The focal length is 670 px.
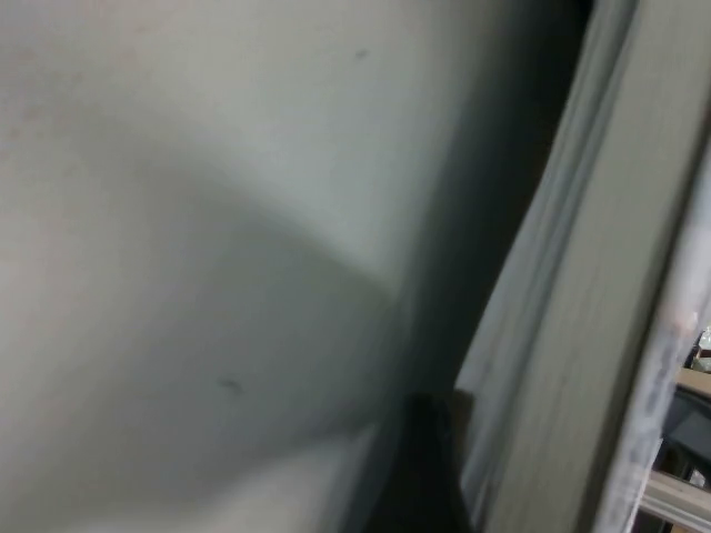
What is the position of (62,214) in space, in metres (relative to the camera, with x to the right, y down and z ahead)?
(-0.036, -0.008, 0.085)

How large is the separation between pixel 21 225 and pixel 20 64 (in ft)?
0.06

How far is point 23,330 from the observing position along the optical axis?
0.09 m

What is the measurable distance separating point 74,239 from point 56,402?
0.02 m

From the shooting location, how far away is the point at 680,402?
0.36 meters

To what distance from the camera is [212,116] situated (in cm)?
10.2

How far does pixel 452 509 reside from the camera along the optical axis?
0.253 ft

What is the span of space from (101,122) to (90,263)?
0.73 inches

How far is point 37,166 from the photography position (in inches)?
3.19

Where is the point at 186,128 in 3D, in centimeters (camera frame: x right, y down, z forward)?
(-2.4, -2.2, 9.8)

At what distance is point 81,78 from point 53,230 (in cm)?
1.9

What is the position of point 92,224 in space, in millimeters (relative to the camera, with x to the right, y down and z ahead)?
(-34, -7, 89)

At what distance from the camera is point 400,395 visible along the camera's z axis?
0.581 ft

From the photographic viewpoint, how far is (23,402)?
8.7cm

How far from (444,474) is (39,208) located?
6.0 cm

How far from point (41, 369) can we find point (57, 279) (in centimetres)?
1.2

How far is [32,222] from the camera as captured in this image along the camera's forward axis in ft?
0.27

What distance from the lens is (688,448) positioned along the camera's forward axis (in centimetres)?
36.0
